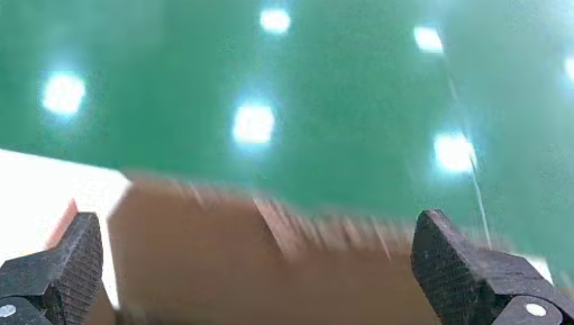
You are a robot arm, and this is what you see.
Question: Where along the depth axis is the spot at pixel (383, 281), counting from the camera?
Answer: ~33.4 centimeters

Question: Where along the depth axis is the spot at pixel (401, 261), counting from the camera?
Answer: ~31.9 centimeters

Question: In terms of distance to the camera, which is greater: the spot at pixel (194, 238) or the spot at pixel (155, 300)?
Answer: the spot at pixel (155, 300)

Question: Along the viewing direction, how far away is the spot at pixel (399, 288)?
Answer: ~33.7 centimeters

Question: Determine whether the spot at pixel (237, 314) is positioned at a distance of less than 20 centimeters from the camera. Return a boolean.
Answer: false

